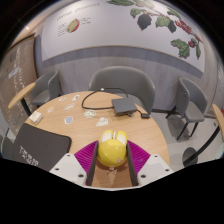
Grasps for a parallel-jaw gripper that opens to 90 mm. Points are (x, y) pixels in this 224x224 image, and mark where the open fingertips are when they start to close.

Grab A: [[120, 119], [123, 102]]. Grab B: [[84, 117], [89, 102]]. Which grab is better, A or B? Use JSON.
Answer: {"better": "A", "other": "off_balance"}

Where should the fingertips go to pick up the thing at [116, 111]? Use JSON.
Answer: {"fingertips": [[110, 104], [122, 120]]}

